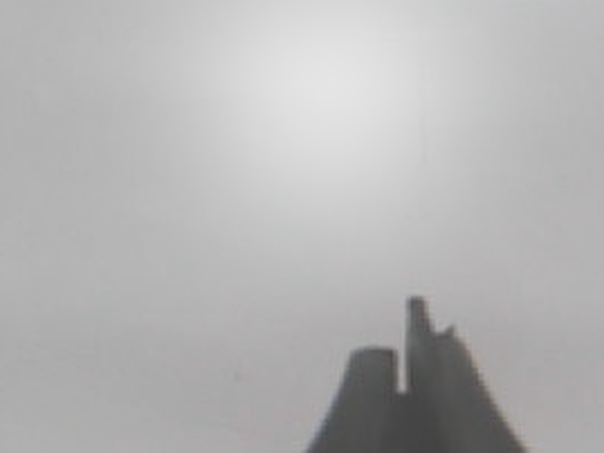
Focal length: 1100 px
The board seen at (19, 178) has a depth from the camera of 31.9 centimetres.
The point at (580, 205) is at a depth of 30.2 centimetres.
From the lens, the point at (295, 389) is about 32.0 centimetres away.
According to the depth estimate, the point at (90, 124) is 31.4 centimetres from the camera.
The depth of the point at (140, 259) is 31.9 centimetres.
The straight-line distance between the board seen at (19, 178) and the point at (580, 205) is 15.7 centimetres.
